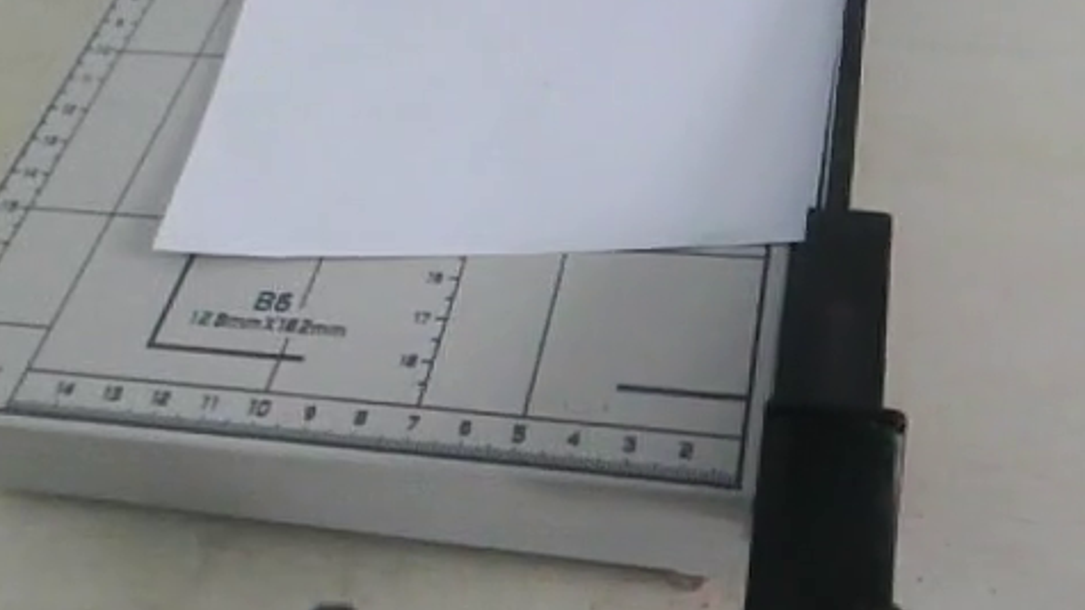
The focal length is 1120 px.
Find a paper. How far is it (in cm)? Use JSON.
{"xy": [501, 90], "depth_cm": 24.8}
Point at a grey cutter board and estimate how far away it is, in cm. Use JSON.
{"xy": [560, 407], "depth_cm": 20.0}
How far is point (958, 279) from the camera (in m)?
0.251
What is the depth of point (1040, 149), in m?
0.269
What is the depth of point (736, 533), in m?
0.196
